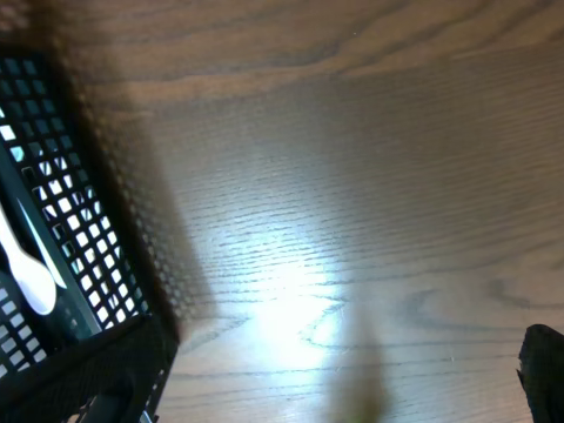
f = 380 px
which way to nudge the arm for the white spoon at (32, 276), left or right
left
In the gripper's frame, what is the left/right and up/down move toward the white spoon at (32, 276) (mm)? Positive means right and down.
-246, 103
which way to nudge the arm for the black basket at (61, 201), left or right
left
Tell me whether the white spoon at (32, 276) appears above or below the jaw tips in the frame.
above
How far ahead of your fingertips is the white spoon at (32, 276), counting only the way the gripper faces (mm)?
179
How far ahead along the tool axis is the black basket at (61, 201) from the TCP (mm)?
144
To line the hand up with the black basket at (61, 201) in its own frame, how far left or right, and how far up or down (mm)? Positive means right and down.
-174, 22
